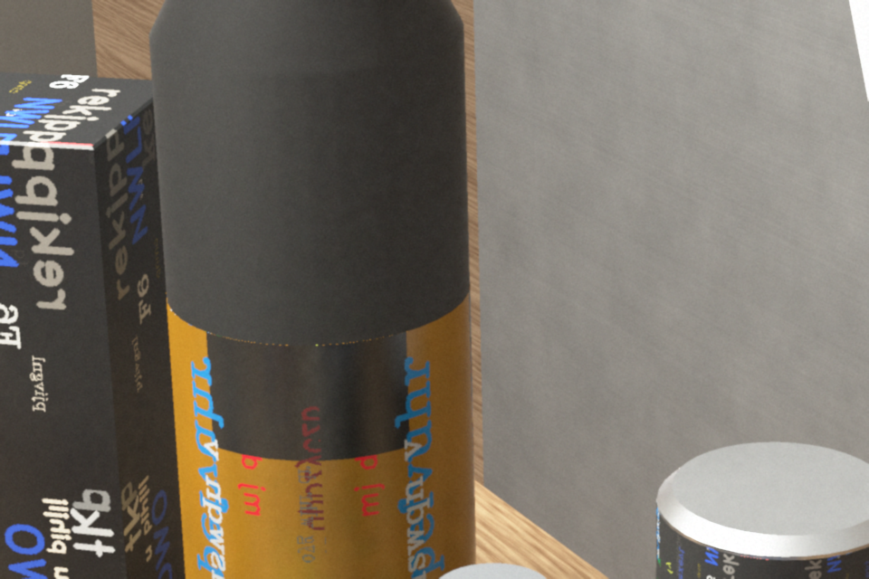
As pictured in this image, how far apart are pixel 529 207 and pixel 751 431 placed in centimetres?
27.8

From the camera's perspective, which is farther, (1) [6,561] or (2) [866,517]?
(1) [6,561]

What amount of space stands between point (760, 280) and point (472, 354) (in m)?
1.21

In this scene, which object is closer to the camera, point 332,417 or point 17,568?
point 332,417

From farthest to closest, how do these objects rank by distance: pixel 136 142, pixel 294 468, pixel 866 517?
1. pixel 136 142
2. pixel 294 468
3. pixel 866 517

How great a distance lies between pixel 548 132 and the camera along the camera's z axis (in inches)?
69.49

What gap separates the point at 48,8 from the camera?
1.92 m

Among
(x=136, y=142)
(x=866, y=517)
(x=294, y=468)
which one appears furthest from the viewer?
(x=136, y=142)

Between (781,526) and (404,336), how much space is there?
119 mm

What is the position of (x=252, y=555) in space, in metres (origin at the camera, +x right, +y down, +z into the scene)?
(-0.052, 0.076, 0.735)

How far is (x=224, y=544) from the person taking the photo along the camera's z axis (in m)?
0.74

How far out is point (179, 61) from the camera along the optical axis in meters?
0.69

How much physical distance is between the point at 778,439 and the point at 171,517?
0.82m

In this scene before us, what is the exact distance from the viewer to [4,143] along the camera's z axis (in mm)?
749

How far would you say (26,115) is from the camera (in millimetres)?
772

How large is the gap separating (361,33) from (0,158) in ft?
0.43

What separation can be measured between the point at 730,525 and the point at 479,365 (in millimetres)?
2073

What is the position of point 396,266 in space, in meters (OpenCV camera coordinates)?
(-0.011, -0.006, 0.706)

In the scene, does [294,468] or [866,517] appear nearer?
[866,517]

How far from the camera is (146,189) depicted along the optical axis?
78.5 cm

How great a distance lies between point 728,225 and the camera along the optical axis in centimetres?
159.1

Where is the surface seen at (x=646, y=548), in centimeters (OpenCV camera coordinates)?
(14.5, 17.7, 175.9)

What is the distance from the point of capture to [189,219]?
2.325ft
